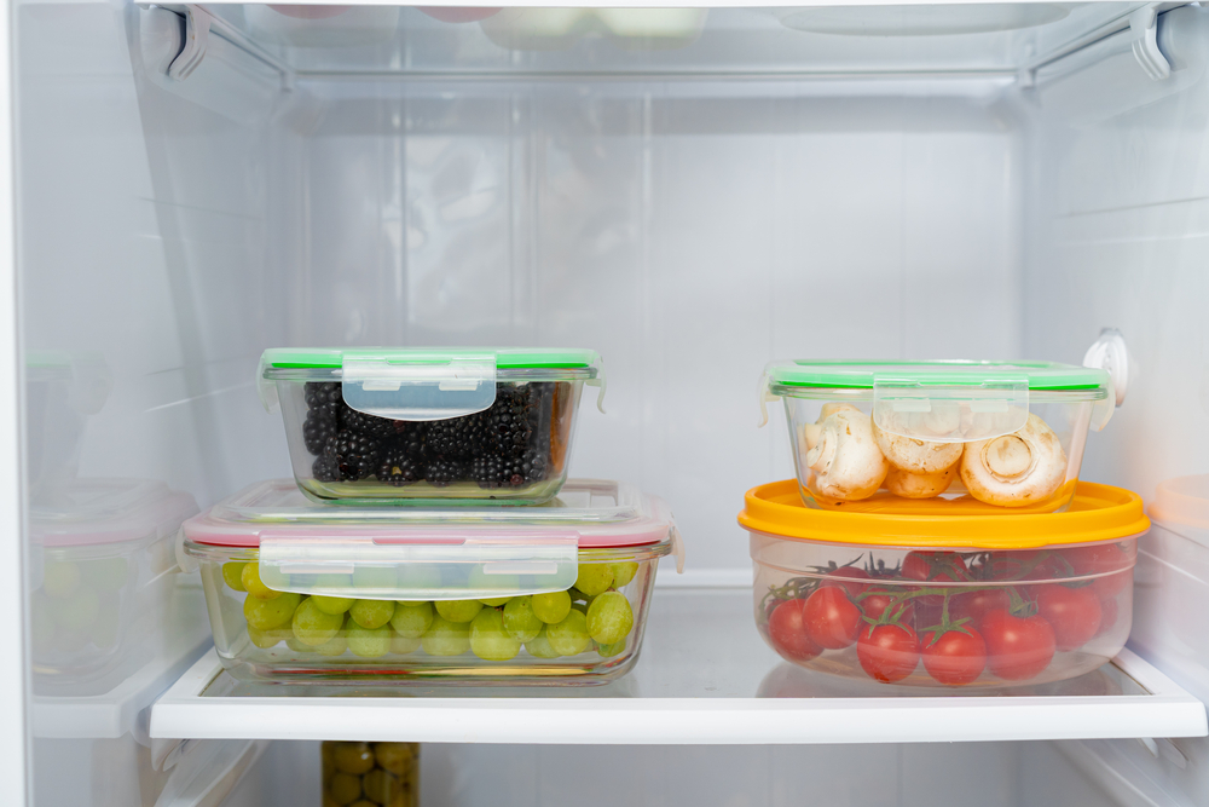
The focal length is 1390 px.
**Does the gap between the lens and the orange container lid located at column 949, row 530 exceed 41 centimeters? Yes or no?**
yes

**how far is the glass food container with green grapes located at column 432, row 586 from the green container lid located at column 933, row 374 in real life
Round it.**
26 centimeters

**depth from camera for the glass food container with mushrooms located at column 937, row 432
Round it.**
66 centimeters

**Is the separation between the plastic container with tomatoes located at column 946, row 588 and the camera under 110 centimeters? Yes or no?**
yes

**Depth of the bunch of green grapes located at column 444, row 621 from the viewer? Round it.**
67 centimeters

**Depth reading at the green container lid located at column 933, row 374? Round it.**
65 centimeters

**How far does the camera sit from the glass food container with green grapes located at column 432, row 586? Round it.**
65 centimeters

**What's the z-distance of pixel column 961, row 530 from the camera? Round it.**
65 centimeters

